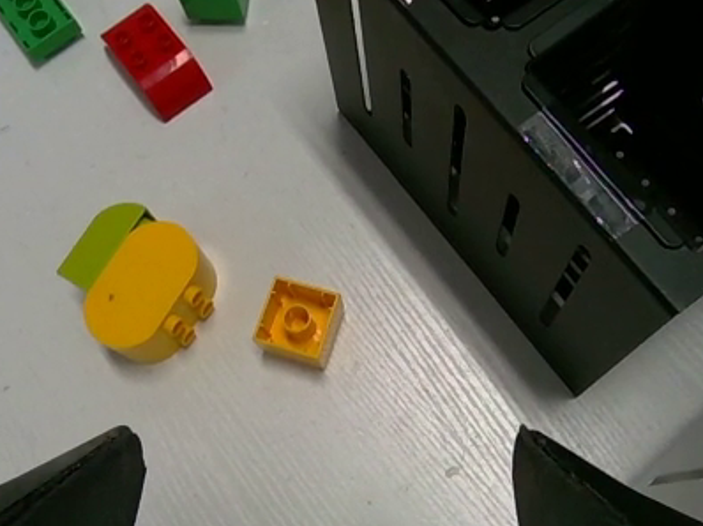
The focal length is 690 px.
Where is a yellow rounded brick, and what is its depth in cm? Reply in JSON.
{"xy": [145, 306], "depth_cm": 30.9}
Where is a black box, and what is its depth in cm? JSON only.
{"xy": [615, 115], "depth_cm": 30.6}
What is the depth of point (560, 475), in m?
0.117
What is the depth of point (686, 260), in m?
0.190
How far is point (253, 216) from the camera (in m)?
0.348
